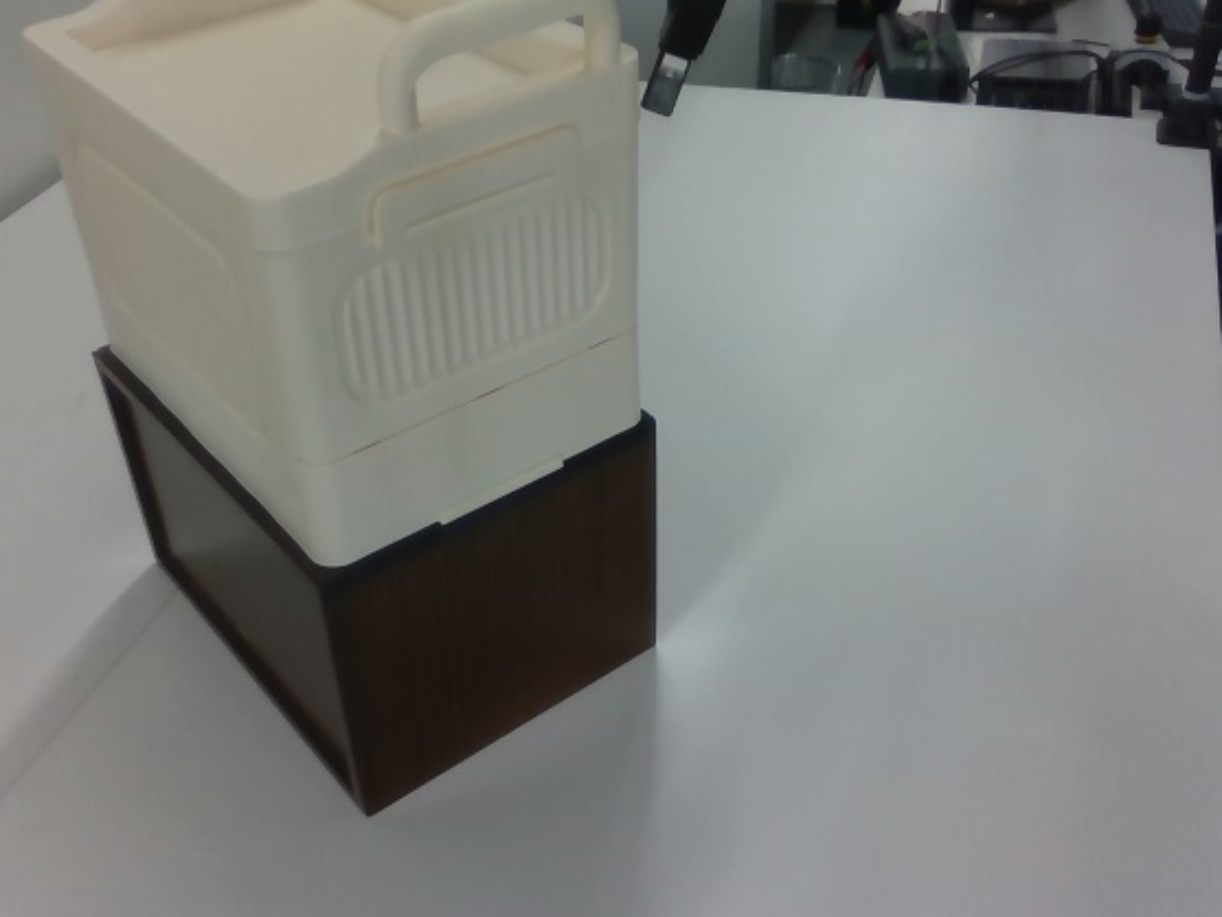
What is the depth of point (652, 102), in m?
0.88
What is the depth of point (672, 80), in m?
0.87
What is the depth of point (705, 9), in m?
0.82
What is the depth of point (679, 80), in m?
0.87
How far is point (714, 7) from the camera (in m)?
0.82
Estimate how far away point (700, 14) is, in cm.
82.5
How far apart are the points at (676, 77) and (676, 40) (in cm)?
2.8
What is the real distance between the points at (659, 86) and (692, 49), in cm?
3.4
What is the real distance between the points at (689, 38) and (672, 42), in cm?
1.3
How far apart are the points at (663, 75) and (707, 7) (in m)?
0.06
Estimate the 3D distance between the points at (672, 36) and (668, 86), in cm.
3.9
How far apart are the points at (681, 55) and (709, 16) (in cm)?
4.4
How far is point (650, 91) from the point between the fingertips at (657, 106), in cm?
1.4
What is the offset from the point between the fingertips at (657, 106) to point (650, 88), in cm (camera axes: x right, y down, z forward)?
-0.5, -0.9, -1.1
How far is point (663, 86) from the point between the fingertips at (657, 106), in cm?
1.9
